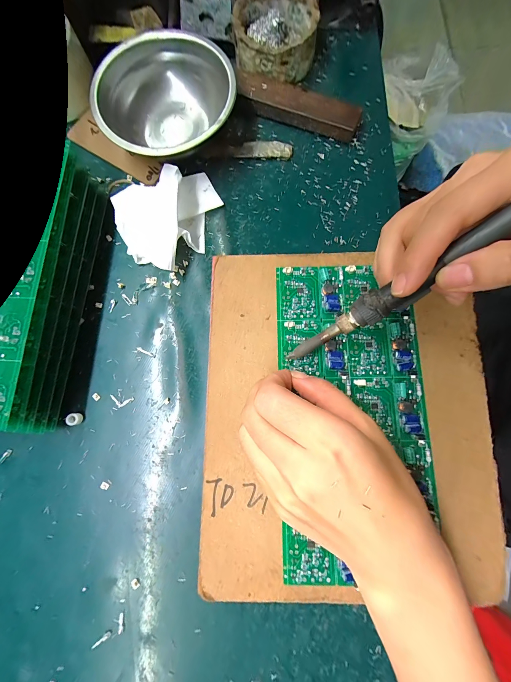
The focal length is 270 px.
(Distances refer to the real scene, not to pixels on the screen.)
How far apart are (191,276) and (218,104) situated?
0.176 metres

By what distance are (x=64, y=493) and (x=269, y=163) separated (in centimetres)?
35.0

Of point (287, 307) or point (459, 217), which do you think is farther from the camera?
point (287, 307)

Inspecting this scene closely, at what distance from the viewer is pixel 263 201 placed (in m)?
0.264

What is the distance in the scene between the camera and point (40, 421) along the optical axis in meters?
0.207

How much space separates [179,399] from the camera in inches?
8.97

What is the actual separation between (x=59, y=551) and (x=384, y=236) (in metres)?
0.329

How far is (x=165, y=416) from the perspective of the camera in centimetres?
22.5

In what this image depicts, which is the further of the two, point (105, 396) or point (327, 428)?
point (105, 396)

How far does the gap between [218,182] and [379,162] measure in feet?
0.527

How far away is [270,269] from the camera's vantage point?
229mm

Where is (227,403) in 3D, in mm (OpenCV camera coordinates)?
(-22, 49, 210)

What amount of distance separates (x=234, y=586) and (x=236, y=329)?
0.184 m

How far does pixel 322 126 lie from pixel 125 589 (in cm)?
43.9

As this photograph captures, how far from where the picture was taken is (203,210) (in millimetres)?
259

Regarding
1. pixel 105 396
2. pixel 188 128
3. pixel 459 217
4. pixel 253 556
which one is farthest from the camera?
pixel 188 128

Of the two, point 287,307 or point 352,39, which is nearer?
point 287,307

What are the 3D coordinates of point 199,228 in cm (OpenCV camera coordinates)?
(-5.4, -10.7, 25.6)

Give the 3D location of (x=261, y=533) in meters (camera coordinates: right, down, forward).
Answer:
(0.004, 0.138, 0.192)

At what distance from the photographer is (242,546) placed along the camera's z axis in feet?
0.627

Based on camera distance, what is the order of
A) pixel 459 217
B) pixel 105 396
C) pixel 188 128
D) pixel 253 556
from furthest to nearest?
pixel 188 128 → pixel 105 396 → pixel 253 556 → pixel 459 217

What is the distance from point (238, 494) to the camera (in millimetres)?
198

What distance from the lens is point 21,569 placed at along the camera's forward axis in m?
0.207
